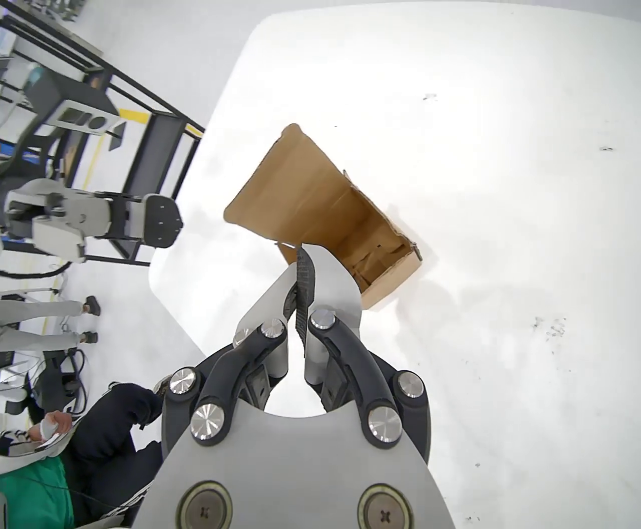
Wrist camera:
### i need the depth for the spot at (154, 304)
1) 1.3 feet
2) 2.7 feet
3) 5.7 feet
4) 0.6 feet
3

### How far are the spot at (196, 399) and the black metal rack located at (157, 152) from each other?
1) 2.1 feet
2) 3.0 feet
3) 4.5 feet
3

### What's the camera's distance to the black metal rack located at (157, 152)?
1) 1.4 feet
2) 3.7 feet
3) 2.3 feet
2

